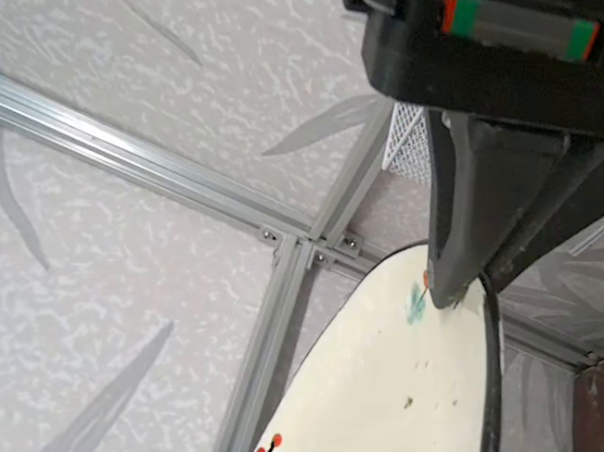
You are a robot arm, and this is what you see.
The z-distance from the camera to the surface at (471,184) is 13.6 centimeters.
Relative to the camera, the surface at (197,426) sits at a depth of 62.3 centimeters.
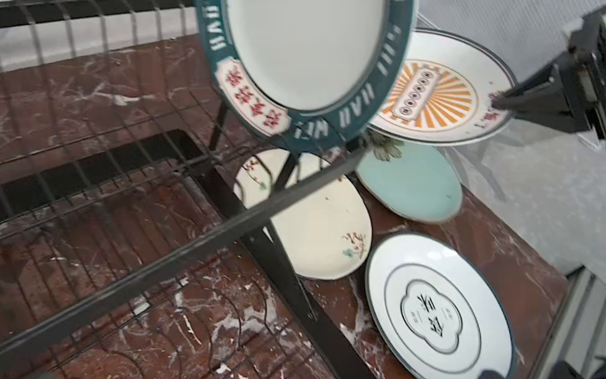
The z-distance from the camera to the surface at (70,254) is 42.1 centimeters.
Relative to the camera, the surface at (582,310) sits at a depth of 67.8 centimeters.
